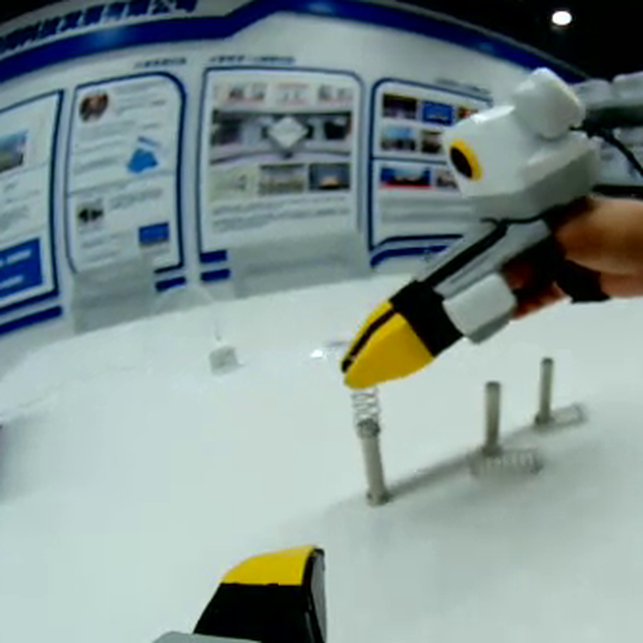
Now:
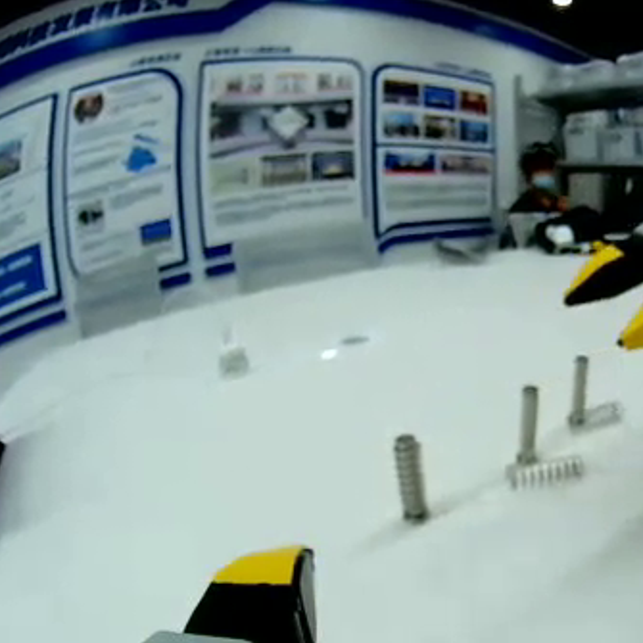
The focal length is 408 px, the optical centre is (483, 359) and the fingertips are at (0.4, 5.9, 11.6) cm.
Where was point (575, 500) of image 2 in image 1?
[533, 490]
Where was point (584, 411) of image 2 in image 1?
[550, 411]
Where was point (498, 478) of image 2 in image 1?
[460, 468]
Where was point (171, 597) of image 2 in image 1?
[153, 574]
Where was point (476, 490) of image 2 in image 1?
[438, 477]
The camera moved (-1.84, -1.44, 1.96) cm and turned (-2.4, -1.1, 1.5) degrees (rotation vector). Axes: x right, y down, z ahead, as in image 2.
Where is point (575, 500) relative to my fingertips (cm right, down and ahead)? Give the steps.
Same point in image 1: (533, 490)
Lens distortion: too large to triangulate
Depth ~ 24.7 cm
Right of the camera ~ 5.9 cm
Down from the camera ~ 9.1 cm
From the fingertips = (right, down, depth) - fingertips = (5.9, 9.1, 24.7) - (0.4, 5.9, 11.6) = (5.5, 3.2, 13.1) cm
Would closing now pinch that exact spot? no
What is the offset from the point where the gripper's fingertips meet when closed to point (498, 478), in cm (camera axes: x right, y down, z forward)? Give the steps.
Same point in image 1: (460, 468)
Lens distortion: small
Without the rotation = (460, 468) rotated by (2.4, 1.1, -1.5) degrees = (471, 450)
Disparity in y = 450 - 478 = -28 px
Pixels from centre = 450 - 359 = 91 px
Depth = (focal length * move down - pixels from centre * move ahead) / disparity = (408 * (-1.44) - 91 * 1.96) / (-28) = (-587.52 - 178.36) / (-28) = -765.88 / (-28) = 27.4 cm
Right of the camera ~ 1.0 cm
Down from the camera ~ 8.3 cm
From the fingertips = (right, down, depth) - fingertips = (1.0, 8.3, 27.4) - (0.4, 5.9, 11.6) = (0.6, 2.4, 15.8) cm
Would closing now pinch that exact spot? no
